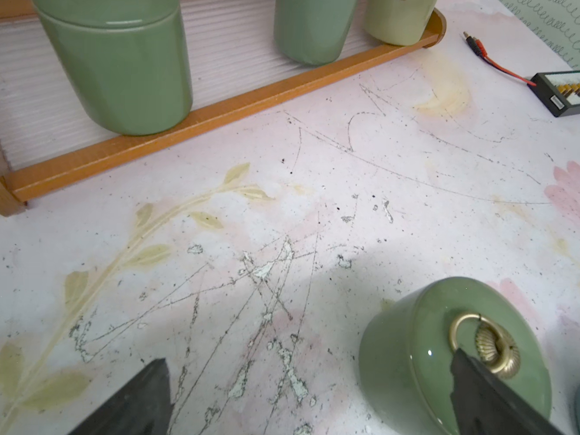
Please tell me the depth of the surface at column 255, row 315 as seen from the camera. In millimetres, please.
Approximately 202 mm
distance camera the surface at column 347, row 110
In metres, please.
Approximately 0.311 m
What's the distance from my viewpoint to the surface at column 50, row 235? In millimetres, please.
Approximately 204 mm
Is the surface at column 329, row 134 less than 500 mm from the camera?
Yes
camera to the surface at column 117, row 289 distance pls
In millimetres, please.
Approximately 196 mm
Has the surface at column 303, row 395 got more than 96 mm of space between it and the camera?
Yes
